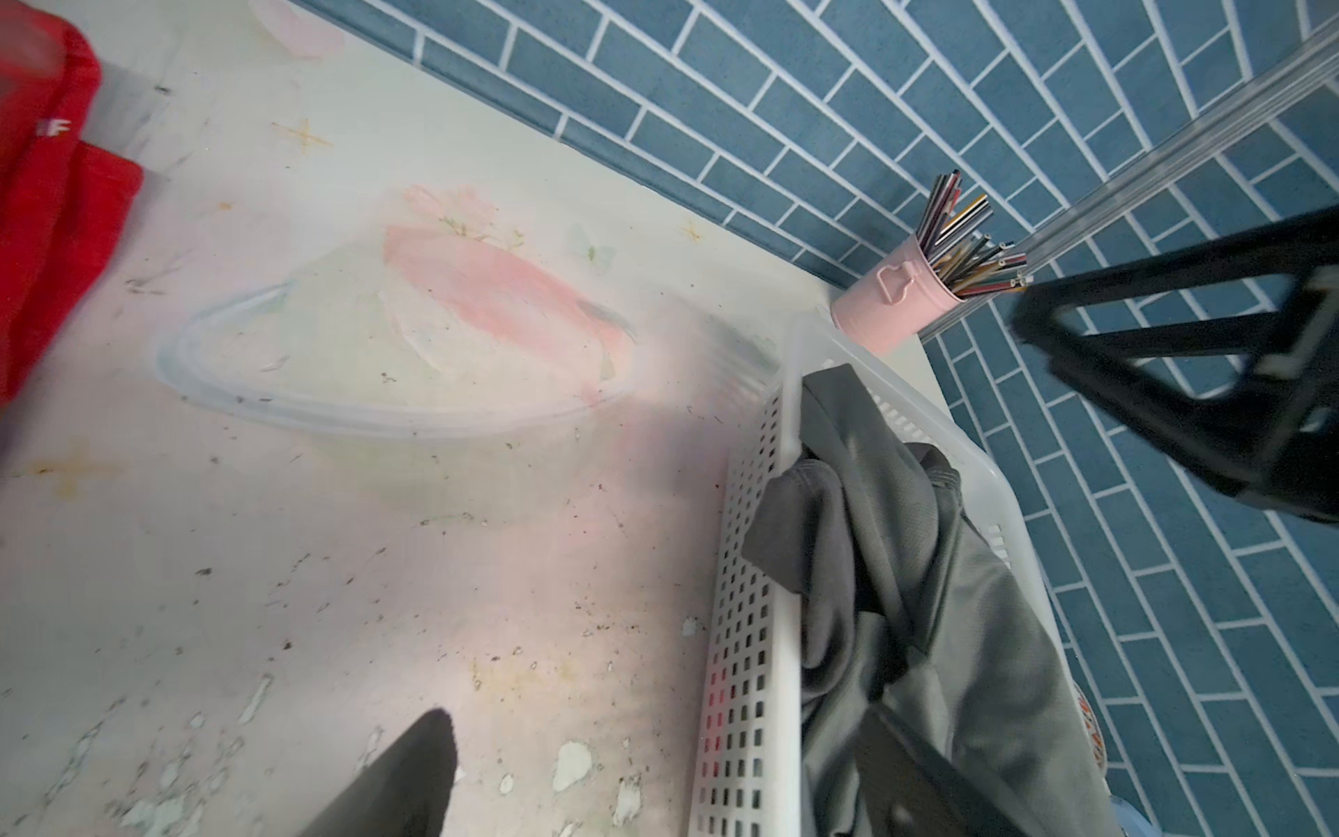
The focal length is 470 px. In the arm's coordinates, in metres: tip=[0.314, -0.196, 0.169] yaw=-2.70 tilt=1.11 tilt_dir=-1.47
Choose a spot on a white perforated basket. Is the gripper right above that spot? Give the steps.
White perforated basket: at (746, 771)
Spot straight below the gripper: (445, 743)
Offset right in the image ≈ 0.105 m
Offset up in the image ≈ -0.011 m
Image right, in the arm's axes = (cos(yaw), sin(yaw)) = (cos(-2.70), sin(-2.70)) = (-0.904, -0.427)
Image up, in the arm's axes = (-sin(yaw), cos(yaw)) = (0.427, -0.904)
Move = offset right * image right + offset up * image up = 0.105 * (-0.904, -0.427) + (-0.011) * (0.427, -0.904) = (-0.100, -0.035) m
Target = tip + move = (0.314, -0.196) + (-0.100, -0.035) = (0.214, -0.231) m
Length of the move = sqrt((-0.100)^2 + (-0.035)^2) = 0.106 m
Lined up (within 0.02 m)? 0.106 >= 0.02, so no
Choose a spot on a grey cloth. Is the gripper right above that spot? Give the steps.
Grey cloth: at (964, 658)
Spot straight below the gripper: (445, 743)
Offset right in the image ≈ 0.197 m
Offset up in the image ≈ 0.031 m
Image right, in the arm's axes = (cos(yaw), sin(yaw)) = (cos(-2.70), sin(-2.70)) = (-0.904, -0.427)
Image up, in the arm's axes = (-sin(yaw), cos(yaw)) = (0.427, -0.904)
Move = offset right * image right + offset up * image up = 0.197 * (-0.904, -0.427) + 0.031 * (0.427, -0.904) = (-0.165, -0.112) m
Target = tip + move = (0.314, -0.196) + (-0.165, -0.112) = (0.149, -0.308) m
Length of the move = sqrt((-0.165)^2 + (-0.112)^2) = 0.199 m
Lined up (within 0.02 m)? 0.199 >= 0.02, so no
